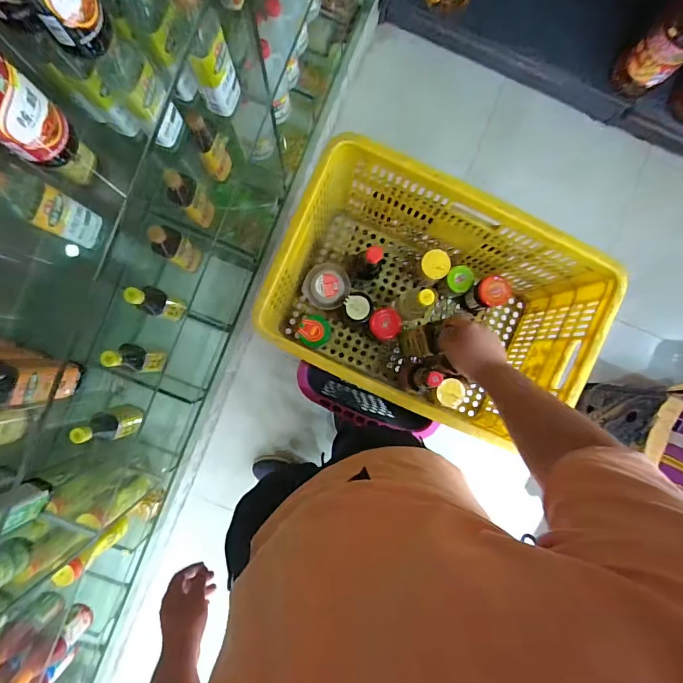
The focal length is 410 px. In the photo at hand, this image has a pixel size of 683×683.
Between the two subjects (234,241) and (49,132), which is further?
(234,241)

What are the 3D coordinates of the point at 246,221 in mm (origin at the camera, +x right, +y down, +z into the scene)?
(-281, -347, 1233)

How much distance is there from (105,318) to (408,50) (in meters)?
1.461

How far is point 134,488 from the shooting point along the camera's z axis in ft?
3.253

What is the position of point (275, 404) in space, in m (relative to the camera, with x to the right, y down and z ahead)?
(-0.240, 0.236, 1.468)

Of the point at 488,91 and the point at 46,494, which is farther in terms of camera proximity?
the point at 488,91

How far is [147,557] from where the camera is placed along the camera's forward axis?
1.248m

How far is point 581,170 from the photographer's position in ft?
5.794

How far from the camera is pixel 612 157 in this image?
163.4 cm

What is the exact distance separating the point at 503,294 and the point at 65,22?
799 millimetres

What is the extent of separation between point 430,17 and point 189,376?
1498 millimetres

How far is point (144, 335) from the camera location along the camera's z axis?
1.243 meters

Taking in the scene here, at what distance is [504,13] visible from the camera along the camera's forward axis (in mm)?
1529

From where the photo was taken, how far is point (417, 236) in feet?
3.091

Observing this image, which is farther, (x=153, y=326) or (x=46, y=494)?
(x=153, y=326)

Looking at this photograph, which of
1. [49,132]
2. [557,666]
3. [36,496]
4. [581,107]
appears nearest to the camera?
[557,666]

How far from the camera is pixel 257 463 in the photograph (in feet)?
4.698

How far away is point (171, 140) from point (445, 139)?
1468 mm

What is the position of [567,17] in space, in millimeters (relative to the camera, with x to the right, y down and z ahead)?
(744, -1055, 1424)

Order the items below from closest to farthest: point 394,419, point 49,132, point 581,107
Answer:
point 49,132 → point 394,419 → point 581,107

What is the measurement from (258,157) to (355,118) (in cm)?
91.5

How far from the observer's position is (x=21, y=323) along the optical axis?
0.821m

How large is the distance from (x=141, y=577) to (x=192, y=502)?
26.7 cm
